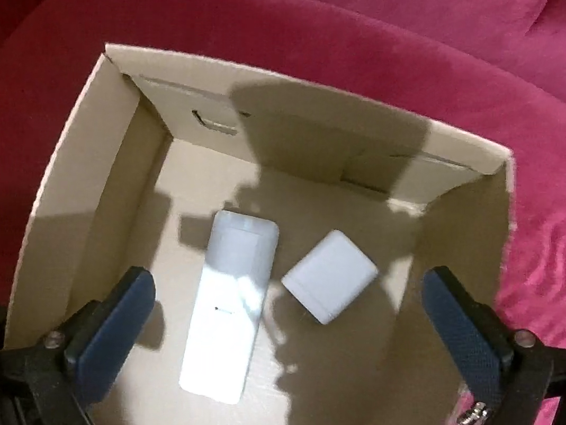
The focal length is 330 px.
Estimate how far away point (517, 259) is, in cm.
21.9
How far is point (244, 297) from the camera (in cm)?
19.9
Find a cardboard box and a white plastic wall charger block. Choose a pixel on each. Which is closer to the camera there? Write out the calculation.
Cardboard box: at (168, 139), depth ≈ 24.7 cm
White plastic wall charger block: at (330, 277), depth ≈ 19.3 cm
Depths: 19.3 < 24.7
Closer: white plastic wall charger block
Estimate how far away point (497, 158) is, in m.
0.129
